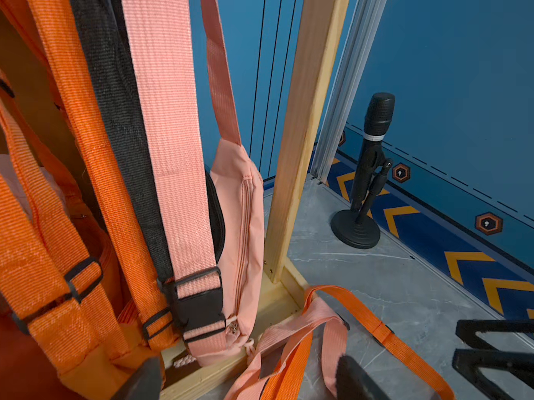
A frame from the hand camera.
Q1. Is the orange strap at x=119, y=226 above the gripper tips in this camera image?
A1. yes

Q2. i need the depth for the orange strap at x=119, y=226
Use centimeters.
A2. ~20.1 cm

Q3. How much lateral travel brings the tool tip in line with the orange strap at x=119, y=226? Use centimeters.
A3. left: 10.3 cm

